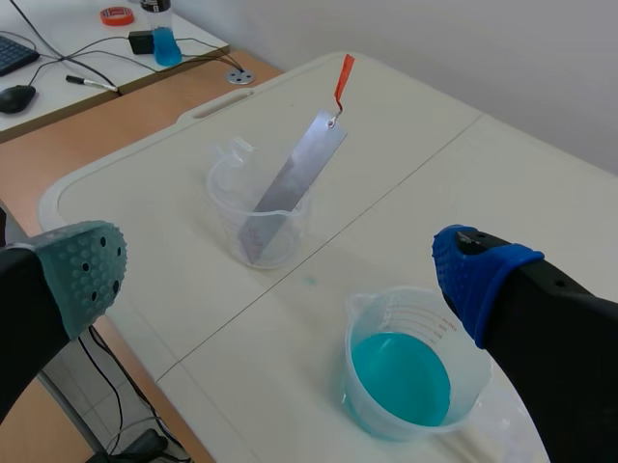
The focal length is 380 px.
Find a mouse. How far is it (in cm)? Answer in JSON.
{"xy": [15, 98], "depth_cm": 82.5}
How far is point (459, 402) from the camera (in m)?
0.266
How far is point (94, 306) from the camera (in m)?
0.098
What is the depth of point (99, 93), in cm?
88.6
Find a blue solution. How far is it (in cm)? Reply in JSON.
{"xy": [402, 373], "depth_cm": 29.7}
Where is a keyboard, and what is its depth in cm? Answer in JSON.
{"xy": [15, 55], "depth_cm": 93.5}
